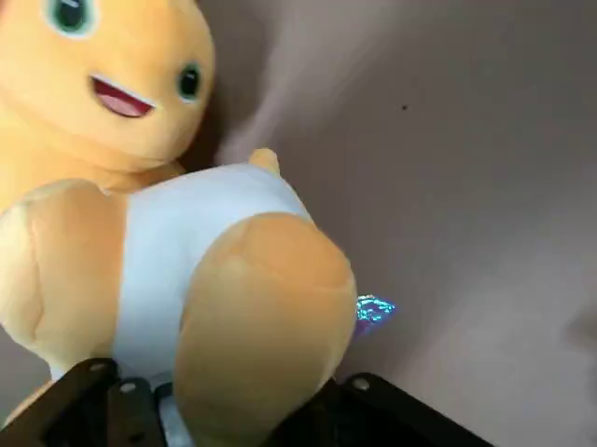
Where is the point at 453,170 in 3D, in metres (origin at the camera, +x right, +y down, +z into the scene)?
(0.123, -0.046, 0.289)

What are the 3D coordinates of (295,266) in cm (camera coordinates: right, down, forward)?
(-0.1, 1.0, 9.8)

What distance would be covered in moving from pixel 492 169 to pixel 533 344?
188 mm

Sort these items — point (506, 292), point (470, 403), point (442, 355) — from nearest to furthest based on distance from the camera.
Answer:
point (506, 292), point (442, 355), point (470, 403)

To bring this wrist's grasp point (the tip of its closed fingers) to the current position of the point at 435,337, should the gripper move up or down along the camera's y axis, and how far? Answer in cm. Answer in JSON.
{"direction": "down", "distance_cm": 5.6}

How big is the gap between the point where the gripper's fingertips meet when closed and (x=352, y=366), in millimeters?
243

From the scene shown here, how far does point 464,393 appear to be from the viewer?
380 mm

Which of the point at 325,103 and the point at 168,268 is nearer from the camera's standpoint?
the point at 168,268

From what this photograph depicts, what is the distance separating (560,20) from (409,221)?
0.563 feet

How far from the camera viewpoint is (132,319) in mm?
111

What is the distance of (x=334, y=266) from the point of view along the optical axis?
0.341ft

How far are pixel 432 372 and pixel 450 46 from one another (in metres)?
0.302

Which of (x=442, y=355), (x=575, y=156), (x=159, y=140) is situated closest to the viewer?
(x=159, y=140)

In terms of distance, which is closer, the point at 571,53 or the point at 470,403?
the point at 571,53

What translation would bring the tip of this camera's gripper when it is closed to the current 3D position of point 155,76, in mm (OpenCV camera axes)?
(-65, -128, 26)

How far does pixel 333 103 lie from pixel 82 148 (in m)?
0.171

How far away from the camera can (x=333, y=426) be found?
8.2 cm

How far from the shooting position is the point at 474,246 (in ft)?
1.027

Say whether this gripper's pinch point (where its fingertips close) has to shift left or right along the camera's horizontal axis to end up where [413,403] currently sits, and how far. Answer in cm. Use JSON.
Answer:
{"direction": "right", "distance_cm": 3.8}

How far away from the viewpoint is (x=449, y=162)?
28.6 centimetres

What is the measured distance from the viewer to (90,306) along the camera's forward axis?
10.9cm

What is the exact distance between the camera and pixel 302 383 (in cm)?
9.5

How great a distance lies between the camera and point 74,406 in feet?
0.293

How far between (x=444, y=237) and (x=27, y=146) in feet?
0.980

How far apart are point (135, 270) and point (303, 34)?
215mm

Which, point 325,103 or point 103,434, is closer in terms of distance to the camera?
point 103,434

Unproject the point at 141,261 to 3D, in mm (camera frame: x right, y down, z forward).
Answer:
(-50, 10, 115)
